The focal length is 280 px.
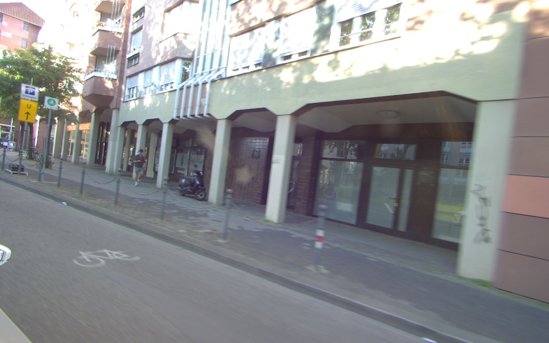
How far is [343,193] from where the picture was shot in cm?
998

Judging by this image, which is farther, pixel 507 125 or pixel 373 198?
pixel 373 198

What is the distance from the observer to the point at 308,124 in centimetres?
924

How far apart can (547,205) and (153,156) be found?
67.9 ft

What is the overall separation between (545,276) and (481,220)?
3.64ft

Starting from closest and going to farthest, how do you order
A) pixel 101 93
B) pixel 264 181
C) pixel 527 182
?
pixel 527 182, pixel 264 181, pixel 101 93

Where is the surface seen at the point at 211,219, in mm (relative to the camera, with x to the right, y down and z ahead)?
(-1790, 1067, 7842)

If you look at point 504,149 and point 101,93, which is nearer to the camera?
point 504,149

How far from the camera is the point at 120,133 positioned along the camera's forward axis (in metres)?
18.2

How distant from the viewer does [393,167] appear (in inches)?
348

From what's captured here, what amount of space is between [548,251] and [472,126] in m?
4.12

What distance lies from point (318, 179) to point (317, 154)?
0.91 m

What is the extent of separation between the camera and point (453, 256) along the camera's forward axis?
687 centimetres

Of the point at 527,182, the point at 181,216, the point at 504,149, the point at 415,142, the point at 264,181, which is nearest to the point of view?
the point at 527,182

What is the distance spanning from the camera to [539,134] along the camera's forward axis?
449 cm

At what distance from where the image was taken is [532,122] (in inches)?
179

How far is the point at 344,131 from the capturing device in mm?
10085

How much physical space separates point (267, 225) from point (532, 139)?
236 inches

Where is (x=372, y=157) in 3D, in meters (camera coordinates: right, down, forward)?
(3.19, -0.70, 9.29)

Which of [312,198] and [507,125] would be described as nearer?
[507,125]

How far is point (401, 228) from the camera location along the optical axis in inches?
337

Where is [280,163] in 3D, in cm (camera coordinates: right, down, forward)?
(14, -46, 838)

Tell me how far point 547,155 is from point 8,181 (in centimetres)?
1539
